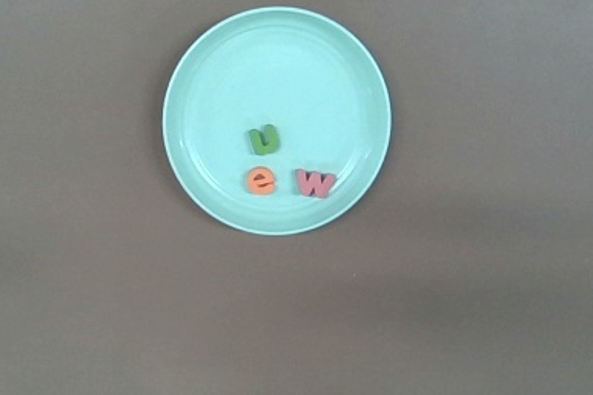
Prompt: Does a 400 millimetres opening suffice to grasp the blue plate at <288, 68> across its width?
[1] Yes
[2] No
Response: [1] Yes

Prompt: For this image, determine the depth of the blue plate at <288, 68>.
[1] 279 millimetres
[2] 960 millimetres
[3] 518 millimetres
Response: [3] 518 millimetres

